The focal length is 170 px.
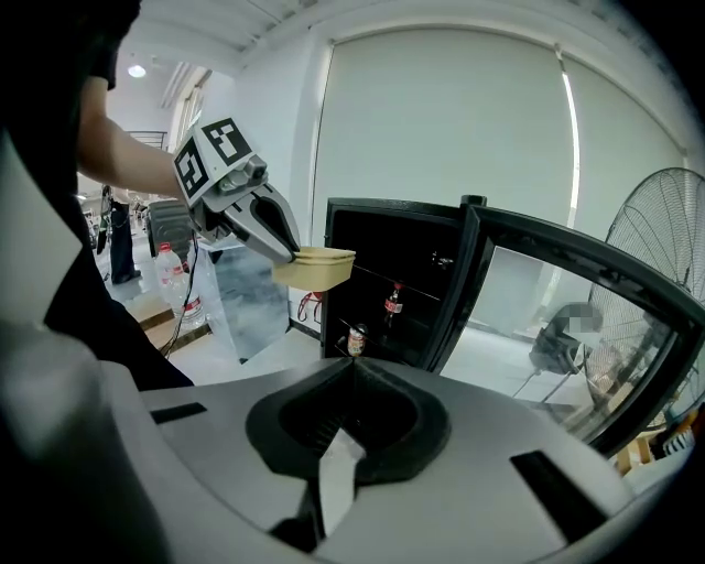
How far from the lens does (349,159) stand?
106.1 centimetres

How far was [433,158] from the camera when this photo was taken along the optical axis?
846mm

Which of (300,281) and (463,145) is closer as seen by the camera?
(300,281)

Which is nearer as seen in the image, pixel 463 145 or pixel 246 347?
pixel 463 145

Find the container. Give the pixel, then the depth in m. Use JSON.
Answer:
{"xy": [316, 266], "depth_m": 0.229}

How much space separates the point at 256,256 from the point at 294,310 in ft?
1.92

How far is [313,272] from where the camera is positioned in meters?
0.23

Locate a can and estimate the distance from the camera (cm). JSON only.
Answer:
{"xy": [355, 340], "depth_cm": 57.3}

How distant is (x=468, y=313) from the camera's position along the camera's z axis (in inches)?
8.75

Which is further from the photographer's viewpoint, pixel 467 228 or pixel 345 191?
pixel 345 191

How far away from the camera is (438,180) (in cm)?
88.1

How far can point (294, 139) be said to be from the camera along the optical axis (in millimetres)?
948

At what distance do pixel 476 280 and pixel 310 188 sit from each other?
1.38m

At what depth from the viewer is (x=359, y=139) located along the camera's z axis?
98.3 cm

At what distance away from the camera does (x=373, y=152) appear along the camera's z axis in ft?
3.21

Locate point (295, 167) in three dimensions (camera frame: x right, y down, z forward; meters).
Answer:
(-0.421, -0.810, 1.058)

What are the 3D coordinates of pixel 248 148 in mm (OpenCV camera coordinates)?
(-128, -160, 154)

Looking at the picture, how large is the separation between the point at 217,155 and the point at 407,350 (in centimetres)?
62.1

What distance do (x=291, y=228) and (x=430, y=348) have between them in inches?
11.32

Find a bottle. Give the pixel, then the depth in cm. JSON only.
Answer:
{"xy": [393, 305], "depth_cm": 52.8}
